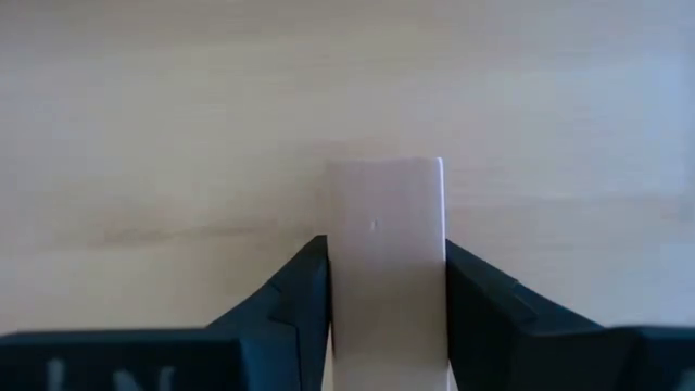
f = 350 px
Question: Could you tell me how far apart the tan block at <388, 255> and pixel <454, 108> really are in centimetres? Round it. Format: JSON
Answer: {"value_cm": 7}

Question: Range to the tan block at <388, 255> in centimetres? Round it. Format: JSON
Answer: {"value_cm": 9}

Question: In this picture, how far from the camera is pixel <149, 114> in centimetres? Round it. Format: JSON
Answer: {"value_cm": 13}

